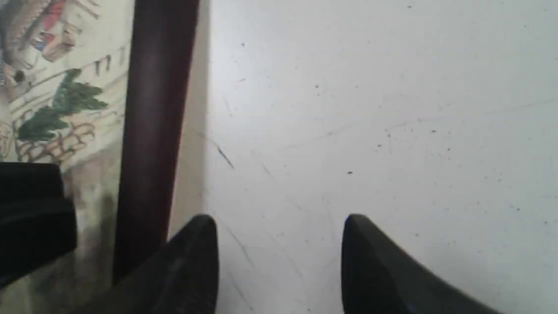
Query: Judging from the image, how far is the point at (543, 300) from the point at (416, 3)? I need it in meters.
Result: 0.097 m
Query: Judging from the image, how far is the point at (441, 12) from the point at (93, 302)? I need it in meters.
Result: 0.130 m
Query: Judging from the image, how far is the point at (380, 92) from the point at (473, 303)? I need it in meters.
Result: 0.089 m
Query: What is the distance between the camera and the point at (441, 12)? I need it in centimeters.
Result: 14.4 cm
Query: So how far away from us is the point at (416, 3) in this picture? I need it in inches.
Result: 5.8 in
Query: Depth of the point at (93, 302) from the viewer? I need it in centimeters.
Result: 7.3 cm
